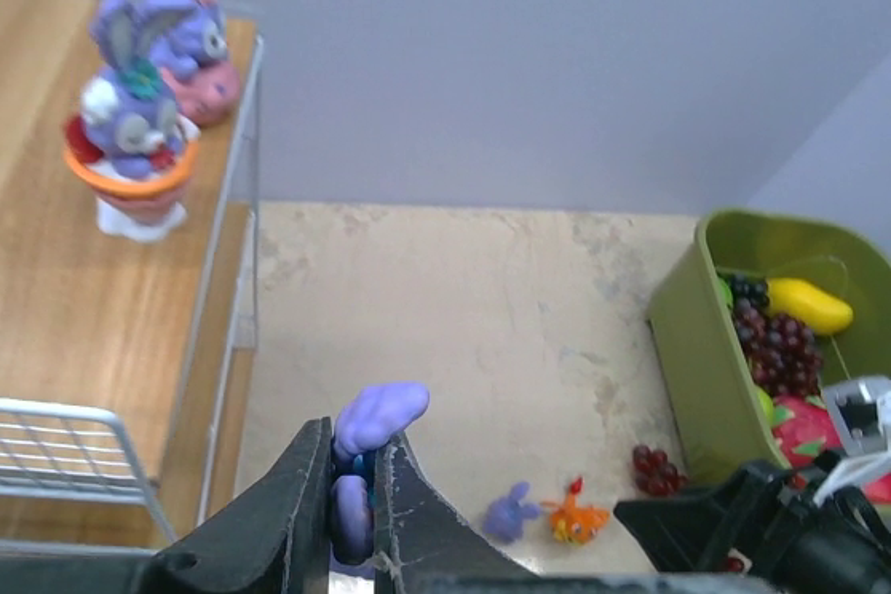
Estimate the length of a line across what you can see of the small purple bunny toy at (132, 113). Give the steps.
True size ~ 6.3 cm
Edge pixels: (128, 177), (140, 1)
Size in the image = sqrt((140 - 128)**2 + (177 - 1)**2) = 176 px
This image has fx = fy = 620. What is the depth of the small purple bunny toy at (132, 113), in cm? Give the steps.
Distance = focal length * true size / size in the image = 620 * 6.3 / 176 = 22.2 cm
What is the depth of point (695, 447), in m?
0.73
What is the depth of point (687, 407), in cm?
74.9
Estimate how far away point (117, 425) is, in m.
0.17
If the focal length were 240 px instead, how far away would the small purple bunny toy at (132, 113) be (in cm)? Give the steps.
Distance = focal length * true size / size in the image = 240 * 6.3 / 176 = 8.6 cm
